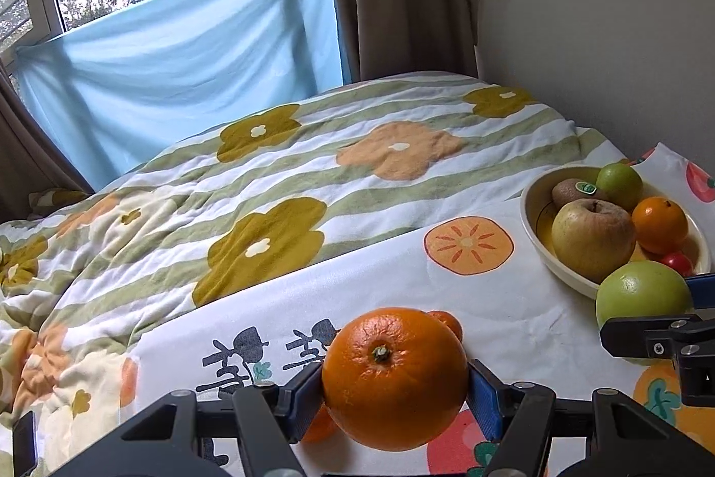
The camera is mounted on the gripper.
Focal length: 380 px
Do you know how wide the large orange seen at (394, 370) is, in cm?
5.2 centimeters
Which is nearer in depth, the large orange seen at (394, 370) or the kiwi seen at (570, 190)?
The large orange
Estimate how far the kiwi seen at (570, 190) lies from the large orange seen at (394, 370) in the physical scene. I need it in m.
0.299 meters
